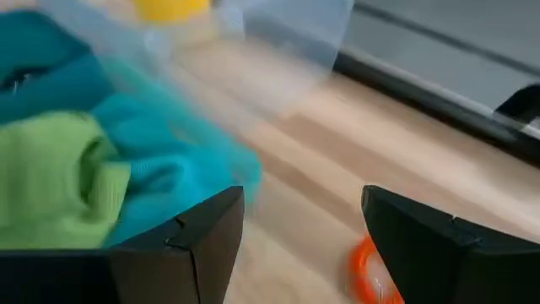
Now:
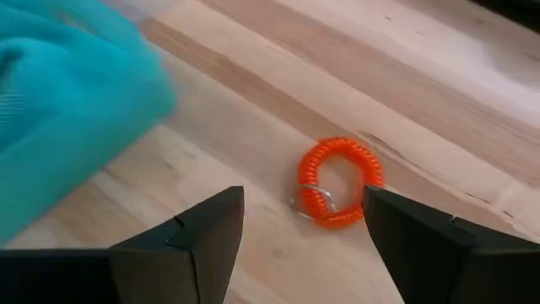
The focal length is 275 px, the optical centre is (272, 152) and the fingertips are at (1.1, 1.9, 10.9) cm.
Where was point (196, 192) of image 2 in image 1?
[265, 275]
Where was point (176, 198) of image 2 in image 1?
[251, 281]
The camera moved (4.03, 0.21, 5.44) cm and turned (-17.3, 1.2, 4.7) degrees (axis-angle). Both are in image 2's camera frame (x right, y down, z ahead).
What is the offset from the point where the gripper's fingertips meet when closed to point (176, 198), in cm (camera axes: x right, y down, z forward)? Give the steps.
In image 1: (251, 281)
Lens distortion: small
Without the rotation = (251, 281) rotated by (17.3, -1.2, -4.7) degrees = (254, 191)
Parallax in x = 254 - 176 = 78 px
Pixels from centre = 254 - 272 = -18 px
Depth = (focal length * move right - pixels from centre * move ahead) / parallax = (275 * 4.03 - (-18) * 5.44) / 78 = (1108.25 - (-97.92)) / 78 = 1206.17 / 78 = 15.5 cm
Right of the camera = (x - centre x) * depth / focal length = (176 - 272) * 15.5 / 275 = -5.4 cm
Down from the camera = (y - centre y) * depth / focal length = (198 - 152) * 15.5 / 275 = 2.6 cm
From the fingertips = (right, down, depth) - fingertips = (-5.4, 2.6, 15.5) - (1.1, 1.9, 10.9) = (-6.5, 0.7, 4.6) cm
Between the fingers? no
